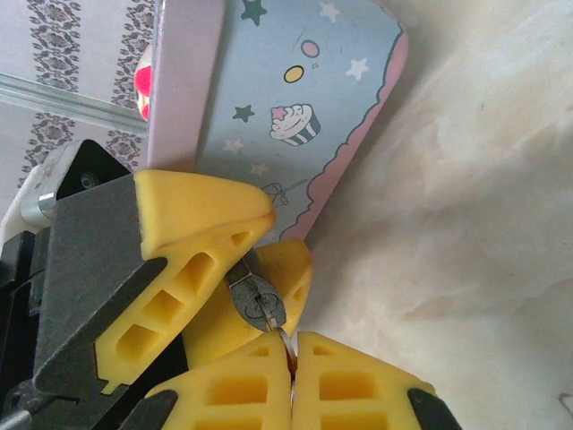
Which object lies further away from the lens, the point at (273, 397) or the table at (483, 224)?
The table at (483, 224) sits farther back.
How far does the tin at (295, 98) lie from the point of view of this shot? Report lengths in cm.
Roughly 11.5 cm.
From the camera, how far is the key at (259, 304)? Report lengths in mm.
107 mm.
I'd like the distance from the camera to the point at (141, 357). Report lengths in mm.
The depth is 89 mm.
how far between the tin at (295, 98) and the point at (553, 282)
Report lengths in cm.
The distance is about 8.9 cm.
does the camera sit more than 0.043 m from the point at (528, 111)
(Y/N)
Y
